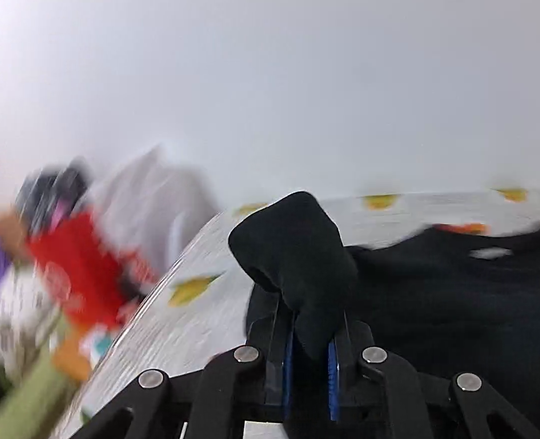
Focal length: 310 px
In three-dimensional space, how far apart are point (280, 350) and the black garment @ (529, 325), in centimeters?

25.6 centimeters

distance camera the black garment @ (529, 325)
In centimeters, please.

19.2 centimeters

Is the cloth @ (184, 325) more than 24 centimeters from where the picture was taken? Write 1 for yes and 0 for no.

1

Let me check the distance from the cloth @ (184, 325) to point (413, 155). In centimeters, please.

44.5 centimeters

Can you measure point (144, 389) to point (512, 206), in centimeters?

52.1 centimeters

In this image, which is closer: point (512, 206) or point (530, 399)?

point (530, 399)

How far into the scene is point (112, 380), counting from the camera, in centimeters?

29.1 centimeters

